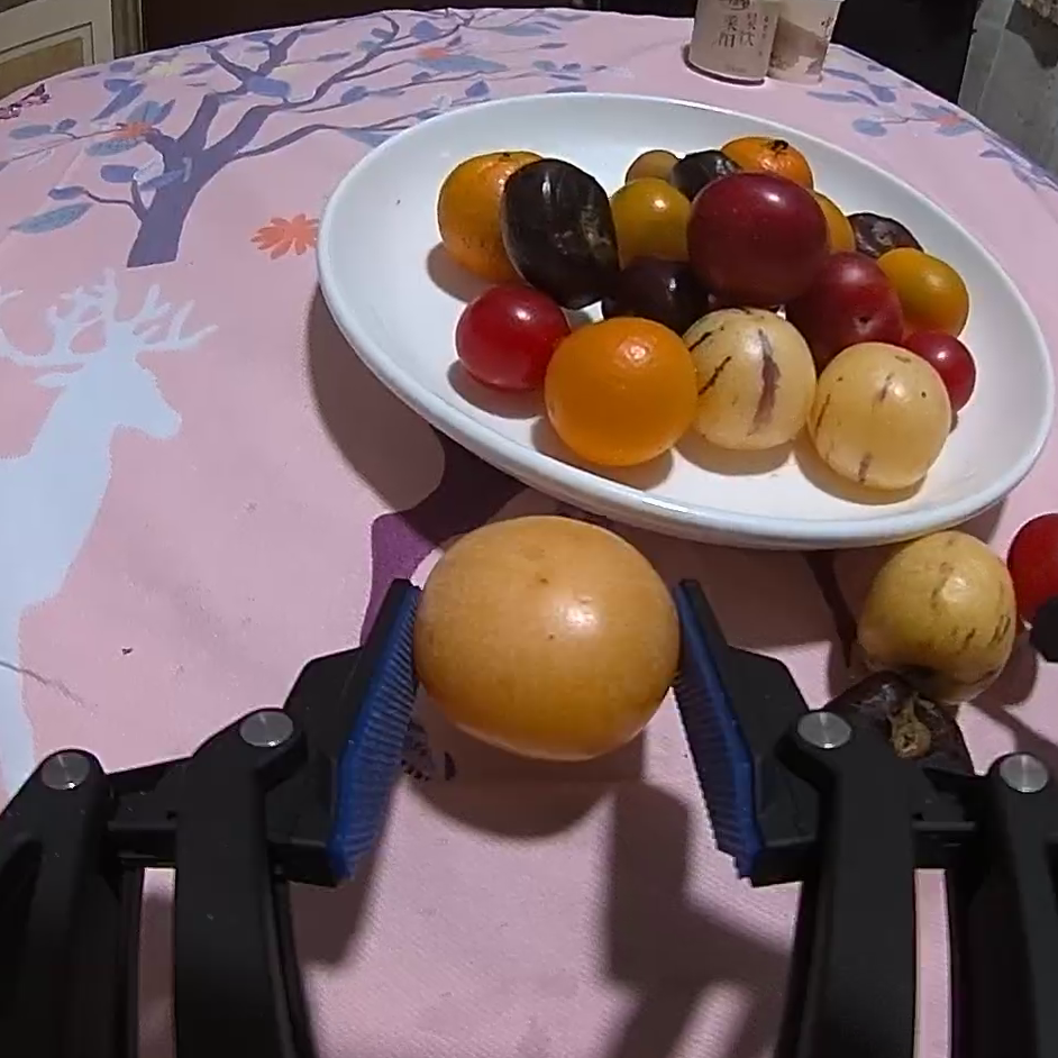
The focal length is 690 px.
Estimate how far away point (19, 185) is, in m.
0.295
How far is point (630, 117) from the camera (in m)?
0.308
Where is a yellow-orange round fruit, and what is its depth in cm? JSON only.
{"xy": [548, 636], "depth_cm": 9.8}
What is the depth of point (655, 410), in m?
0.159
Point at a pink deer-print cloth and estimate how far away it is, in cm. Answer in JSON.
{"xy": [26, 476], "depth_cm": 16.1}
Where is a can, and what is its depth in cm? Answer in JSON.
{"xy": [736, 24], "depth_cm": 44.7}
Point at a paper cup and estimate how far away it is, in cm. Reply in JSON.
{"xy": [806, 29], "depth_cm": 46.8}
